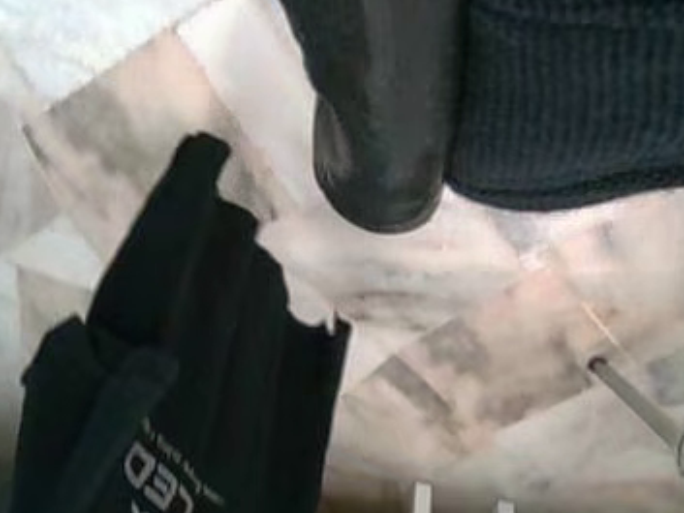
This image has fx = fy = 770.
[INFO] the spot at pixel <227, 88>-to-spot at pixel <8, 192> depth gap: 16.8 cm
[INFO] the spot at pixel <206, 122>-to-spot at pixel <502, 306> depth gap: 18.1 cm
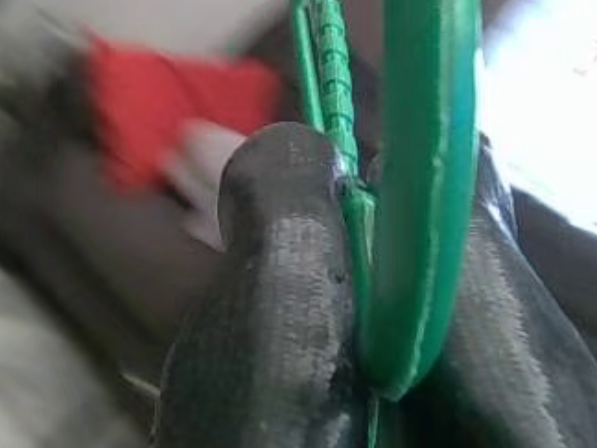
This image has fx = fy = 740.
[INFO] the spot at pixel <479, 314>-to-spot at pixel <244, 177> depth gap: 3.0 cm
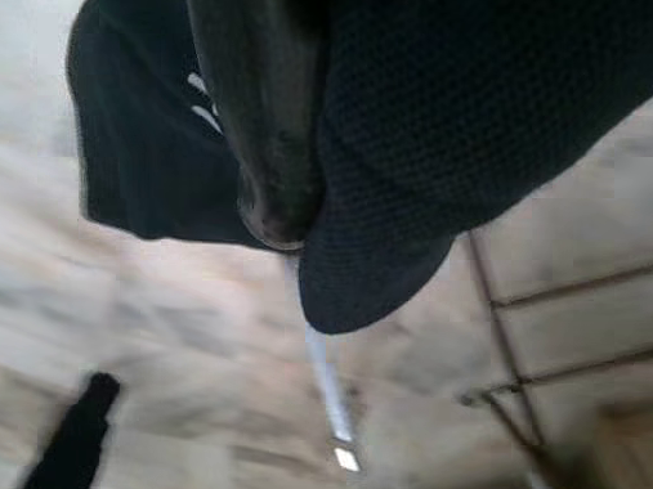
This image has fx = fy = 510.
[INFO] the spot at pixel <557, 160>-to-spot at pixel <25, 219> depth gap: 73.9 cm
